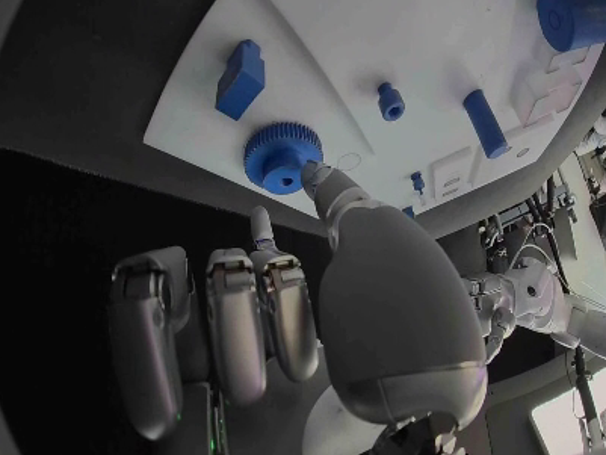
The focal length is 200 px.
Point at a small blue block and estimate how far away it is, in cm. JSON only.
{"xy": [238, 77], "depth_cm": 6.6}
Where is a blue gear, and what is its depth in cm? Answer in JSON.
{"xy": [281, 156], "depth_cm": 12.9}
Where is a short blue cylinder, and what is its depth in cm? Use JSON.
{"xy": [485, 123], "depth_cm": 9.8}
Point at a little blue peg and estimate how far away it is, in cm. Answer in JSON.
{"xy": [393, 99], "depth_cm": 9.0}
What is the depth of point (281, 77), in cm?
9.6
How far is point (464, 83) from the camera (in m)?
0.10
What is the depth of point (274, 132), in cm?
12.0
